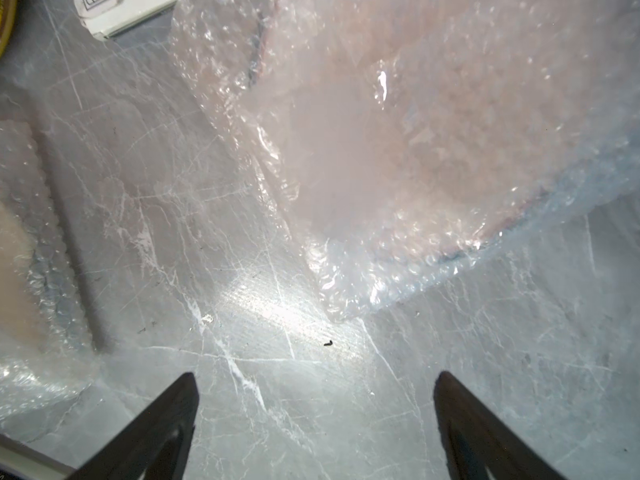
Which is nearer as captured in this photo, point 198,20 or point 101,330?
point 198,20

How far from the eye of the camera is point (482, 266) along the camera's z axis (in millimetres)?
184

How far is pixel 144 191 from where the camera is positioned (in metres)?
0.187

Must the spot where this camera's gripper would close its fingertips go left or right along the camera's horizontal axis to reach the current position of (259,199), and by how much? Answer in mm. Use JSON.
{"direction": "left", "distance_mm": 41}

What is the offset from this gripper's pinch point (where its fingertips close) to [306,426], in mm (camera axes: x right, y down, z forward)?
(-11, 94, 128)

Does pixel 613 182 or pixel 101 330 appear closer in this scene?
pixel 613 182

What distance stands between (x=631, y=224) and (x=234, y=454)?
332 mm

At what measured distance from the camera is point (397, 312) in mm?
195

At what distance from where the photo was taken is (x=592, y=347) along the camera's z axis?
0.192m

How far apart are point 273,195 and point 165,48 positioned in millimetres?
106

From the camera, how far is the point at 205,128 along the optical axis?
0.571 ft

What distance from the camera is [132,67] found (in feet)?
0.551

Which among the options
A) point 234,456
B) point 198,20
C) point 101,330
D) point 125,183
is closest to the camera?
point 198,20

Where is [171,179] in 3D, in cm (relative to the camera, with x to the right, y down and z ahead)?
(-10.3, -3.9, 18.3)

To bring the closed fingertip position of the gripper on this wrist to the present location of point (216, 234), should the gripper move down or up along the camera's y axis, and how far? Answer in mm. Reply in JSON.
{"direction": "up", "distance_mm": 53}

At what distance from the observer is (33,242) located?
176 millimetres

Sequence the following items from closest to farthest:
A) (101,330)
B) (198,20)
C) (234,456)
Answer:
(198,20), (101,330), (234,456)

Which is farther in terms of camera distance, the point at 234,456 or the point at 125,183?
the point at 234,456

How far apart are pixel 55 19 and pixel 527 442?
0.431 meters

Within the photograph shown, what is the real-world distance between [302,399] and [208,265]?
0.124m

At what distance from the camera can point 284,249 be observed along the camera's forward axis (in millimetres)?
190

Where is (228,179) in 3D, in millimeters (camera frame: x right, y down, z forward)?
(-62, -38, 181)

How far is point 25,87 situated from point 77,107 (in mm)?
37

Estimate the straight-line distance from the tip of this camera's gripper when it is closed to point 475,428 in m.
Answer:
0.048

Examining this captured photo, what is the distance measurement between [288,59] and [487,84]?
0.385ft

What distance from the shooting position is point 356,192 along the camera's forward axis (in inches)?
6.98

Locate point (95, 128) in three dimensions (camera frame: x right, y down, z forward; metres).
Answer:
(-0.153, -0.070, 0.179)
